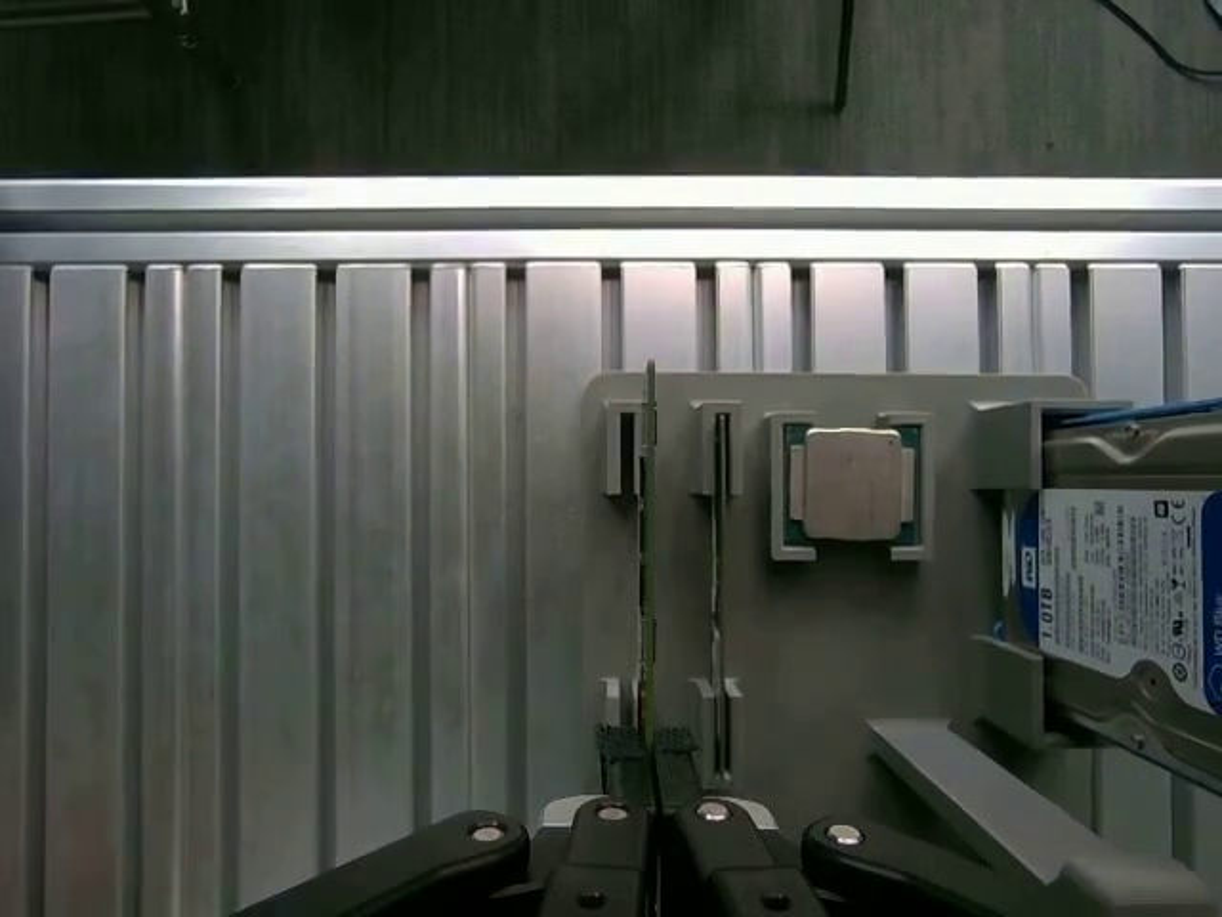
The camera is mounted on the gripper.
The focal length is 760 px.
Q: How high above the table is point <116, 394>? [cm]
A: 0.0 centimetres
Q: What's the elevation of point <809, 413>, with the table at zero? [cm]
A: 1.7 centimetres
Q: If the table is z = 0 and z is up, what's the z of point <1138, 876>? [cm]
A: 14.0 centimetres
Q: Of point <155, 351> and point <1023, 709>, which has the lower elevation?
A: point <155, 351>
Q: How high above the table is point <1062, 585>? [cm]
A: 5.4 centimetres
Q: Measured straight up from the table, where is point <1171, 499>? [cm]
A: 10.4 centimetres
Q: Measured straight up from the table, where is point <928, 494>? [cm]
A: 2.0 centimetres
